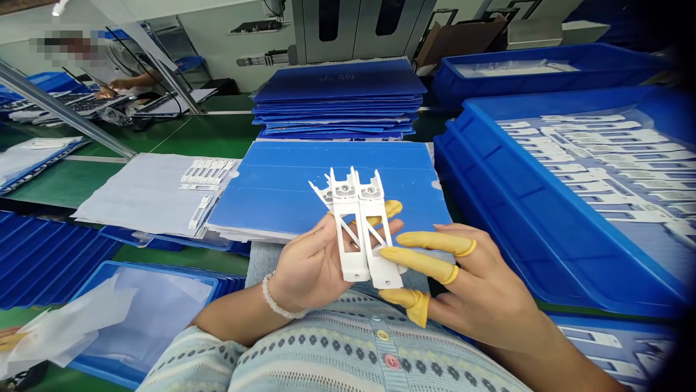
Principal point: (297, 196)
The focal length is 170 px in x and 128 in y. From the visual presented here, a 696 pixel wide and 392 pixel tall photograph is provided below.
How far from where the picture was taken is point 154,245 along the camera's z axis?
1.060m

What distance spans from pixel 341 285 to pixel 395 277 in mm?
49

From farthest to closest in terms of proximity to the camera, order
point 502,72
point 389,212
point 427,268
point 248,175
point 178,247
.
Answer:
point 178,247, point 502,72, point 248,175, point 389,212, point 427,268

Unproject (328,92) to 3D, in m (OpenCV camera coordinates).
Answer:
(0.095, -0.419, 0.516)

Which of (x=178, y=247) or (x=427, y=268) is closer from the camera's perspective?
(x=427, y=268)

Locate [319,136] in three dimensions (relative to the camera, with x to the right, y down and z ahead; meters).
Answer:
(0.079, -0.273, 0.583)

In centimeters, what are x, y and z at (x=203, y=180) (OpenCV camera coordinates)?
(-32.0, -7.3, 58.5)

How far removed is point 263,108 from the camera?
0.558 m

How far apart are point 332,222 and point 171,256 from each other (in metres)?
1.726

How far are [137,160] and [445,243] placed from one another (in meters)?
1.003

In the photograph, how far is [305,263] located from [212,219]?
0.313 meters

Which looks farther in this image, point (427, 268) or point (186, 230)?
point (186, 230)

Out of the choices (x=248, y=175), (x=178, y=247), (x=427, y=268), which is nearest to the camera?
(x=427, y=268)

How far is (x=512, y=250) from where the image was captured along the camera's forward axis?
1.052 ft

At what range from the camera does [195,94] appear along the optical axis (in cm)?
116.7

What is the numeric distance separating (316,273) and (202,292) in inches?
31.62

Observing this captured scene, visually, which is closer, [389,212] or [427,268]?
[427,268]

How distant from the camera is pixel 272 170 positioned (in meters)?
0.451

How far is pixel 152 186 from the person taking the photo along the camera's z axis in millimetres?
600

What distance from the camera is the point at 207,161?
633 millimetres

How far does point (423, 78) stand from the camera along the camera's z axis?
968mm

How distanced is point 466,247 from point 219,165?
2.180 ft

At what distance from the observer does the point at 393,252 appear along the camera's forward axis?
0.145 meters
